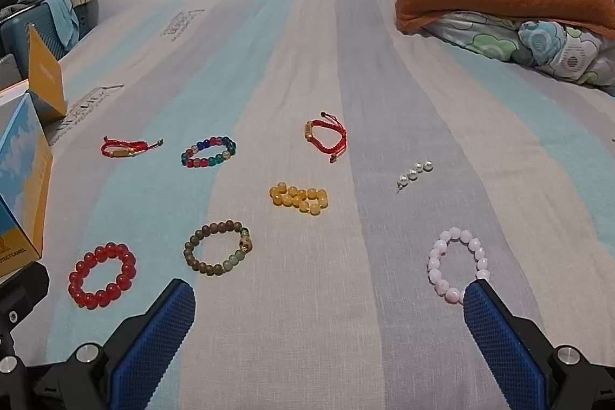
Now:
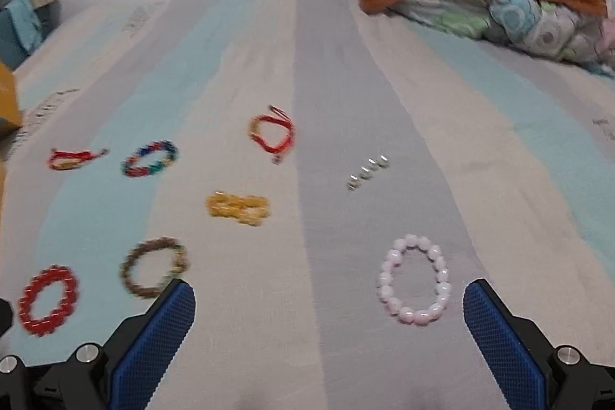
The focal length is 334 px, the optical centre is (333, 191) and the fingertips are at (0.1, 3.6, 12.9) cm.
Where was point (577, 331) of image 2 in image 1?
[595, 321]
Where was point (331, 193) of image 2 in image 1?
[382, 190]
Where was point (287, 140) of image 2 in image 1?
[340, 142]
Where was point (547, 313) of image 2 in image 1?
[569, 302]
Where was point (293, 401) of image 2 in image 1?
[351, 368]
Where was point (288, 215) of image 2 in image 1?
[345, 206]
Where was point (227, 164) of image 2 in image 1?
[284, 160]
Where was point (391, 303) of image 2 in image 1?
[439, 285]
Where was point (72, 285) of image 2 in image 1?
[129, 261]
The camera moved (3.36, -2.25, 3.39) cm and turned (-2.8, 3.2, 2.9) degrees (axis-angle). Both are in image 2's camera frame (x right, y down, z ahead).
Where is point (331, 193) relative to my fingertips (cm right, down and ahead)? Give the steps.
Same point in image 1: (382, 190)
Lens distortion: small
With the camera's turn undone = (382, 190) rotated by (2.8, -3.2, -2.9) degrees = (363, 172)
Shift in x = 363 - 331 = 32 px
Pixels from centre = 363 - 333 = 30 px
Depth = (focal length · move right - pixels from centre · move ahead) / shift = (334 · 3.36 - 30 · 3.39) / 32 = (1122.24 - 101.7) / 32 = 1020.54 / 32 = 31.9 cm
Right of the camera = (x - centre x) · depth / focal length = (331 - 333) · 31.9 / 334 = -0.2 cm
Down from the camera = (y - centre y) · depth / focal length = (193 - 191) · 31.9 / 334 = 0.2 cm
From the fingertips = (right, down, depth) - fingertips = (-0.2, 0.2, 31.9) - (0.1, 3.6, 12.9) = (-0.3, -3.4, 19.0) cm
If I closed now, would that point be between the fingertips? no
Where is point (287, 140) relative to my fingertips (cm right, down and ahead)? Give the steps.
Same point in image 1: (340, 142)
Lens distortion: small
With the camera's turn undone = (340, 142) rotated by (2.8, -3.2, -2.9) degrees = (318, 125)
Shift in x = 318 - 287 = 31 px
Pixels from centre = 318 - 333 = -15 px
Depth = (focal length · move right - pixels from centre · move ahead) / shift = (334 · 3.36 - (-15) · 3.39) / 31 = (1122.24 - (-50.85)) / 31 = 1173.09 / 31 = 37.8 cm
Right of the camera ≈ -5.3 cm
Down from the camera ≈ -5.9 cm
From the fingertips = (right, down, depth) - fingertips = (-5.3, -5.9, 37.8) - (0.1, 3.6, 12.9) = (-5.4, -9.5, 24.9) cm
If I closed now, would that point be between the fingertips? no
